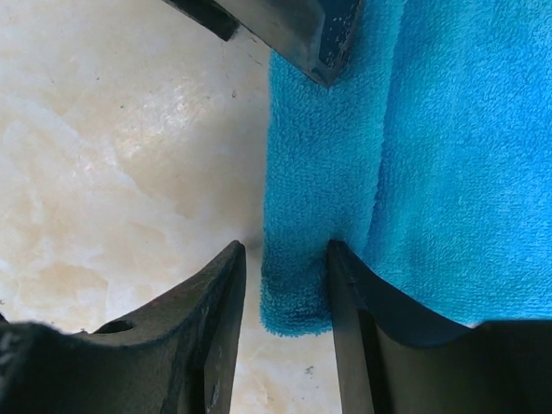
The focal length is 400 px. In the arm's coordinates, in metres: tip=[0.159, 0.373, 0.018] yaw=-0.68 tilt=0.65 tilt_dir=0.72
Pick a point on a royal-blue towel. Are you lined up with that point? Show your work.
Royal-blue towel: at (486, 158)
Going straight down, the gripper lands at: (287, 248)
Gap right in the picture: about 0.068 m
Gap up in the picture: about 0.033 m
Picture right, in the arm's axes = (cos(yaw), sin(yaw)) = (cos(-0.68), sin(-0.68)) = (0.778, -0.629)
Picture up, in the arm's axes = (-sin(yaw), cos(yaw)) = (0.629, 0.778)
Move = gap right * picture right + gap up * picture up = 0.068 * (0.778, -0.629) + 0.033 * (0.629, 0.778) = (0.074, -0.017) m
Target = tip + move = (0.159, 0.373) + (0.074, -0.017) = (0.233, 0.356) m
Distance to move = sqrt(0.074^2 + (-0.017)^2) = 0.076 m
Lined up (within 0.02 m)? 0.076 >= 0.02, so no
